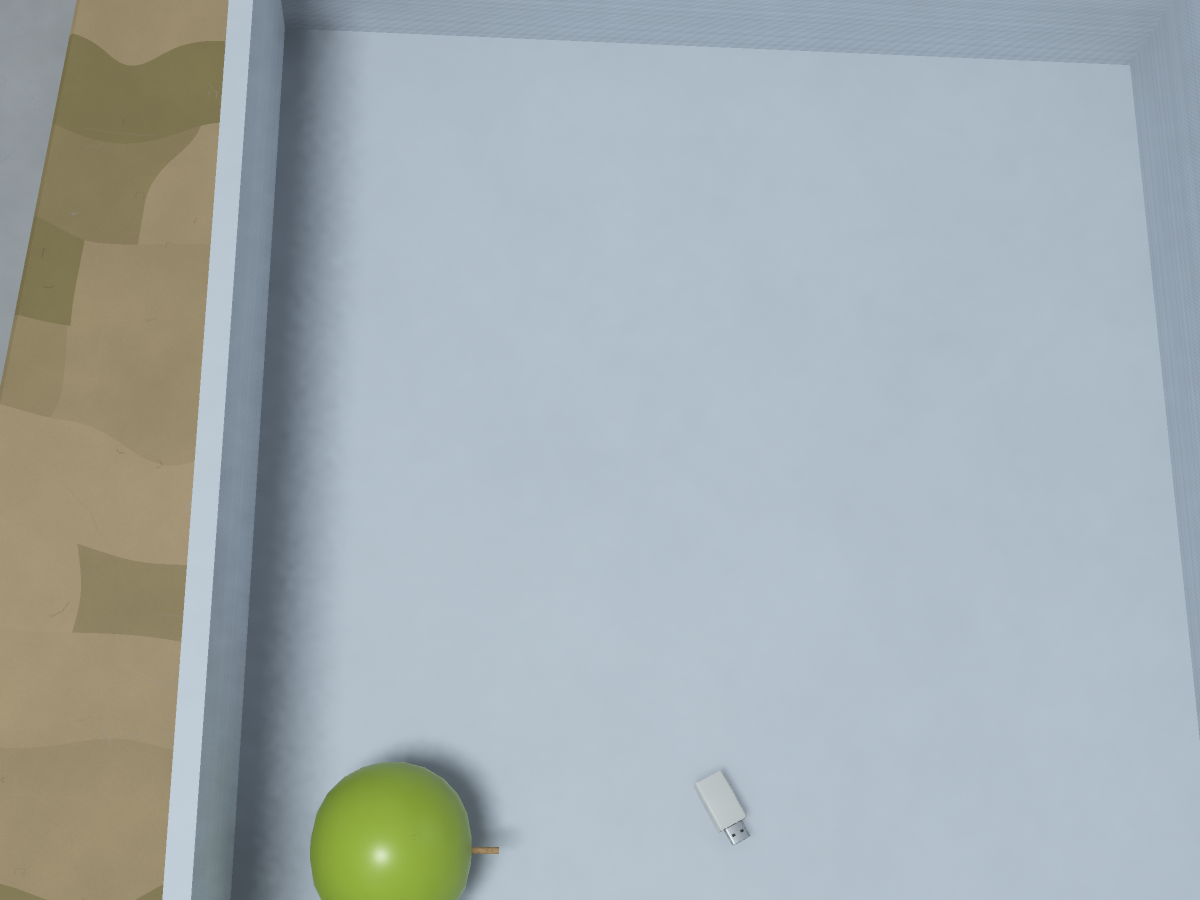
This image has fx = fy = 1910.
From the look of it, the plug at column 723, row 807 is 29.0 inches from the camera.
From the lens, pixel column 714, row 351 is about 31.8 inches away.
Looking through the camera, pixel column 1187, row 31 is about 31.6 inches away.
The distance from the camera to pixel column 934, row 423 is 31.7 inches.
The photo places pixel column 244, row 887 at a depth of 28.3 inches.
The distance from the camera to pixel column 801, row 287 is 32.3 inches.
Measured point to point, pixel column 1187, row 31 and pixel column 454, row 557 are 14.9 inches apart.
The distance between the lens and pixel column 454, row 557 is 30.2 inches.
